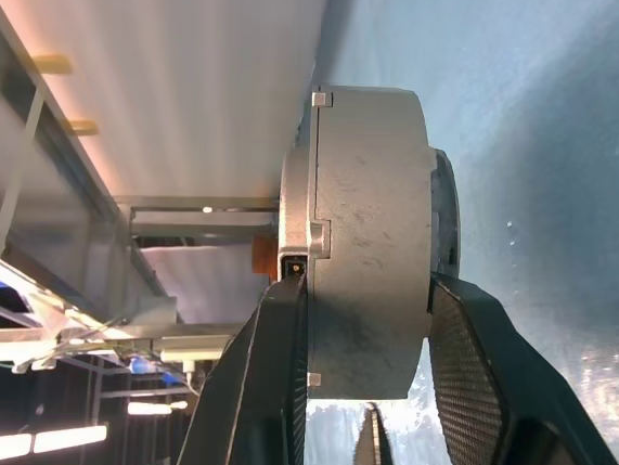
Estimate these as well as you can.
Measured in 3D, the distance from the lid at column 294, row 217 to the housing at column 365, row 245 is 2.0cm.
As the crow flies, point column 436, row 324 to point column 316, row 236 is 3.0cm.
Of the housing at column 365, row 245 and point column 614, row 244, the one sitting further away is point column 614, row 244.
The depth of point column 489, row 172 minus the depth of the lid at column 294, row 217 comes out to 10.9cm.
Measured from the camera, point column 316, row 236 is 8.8cm away.
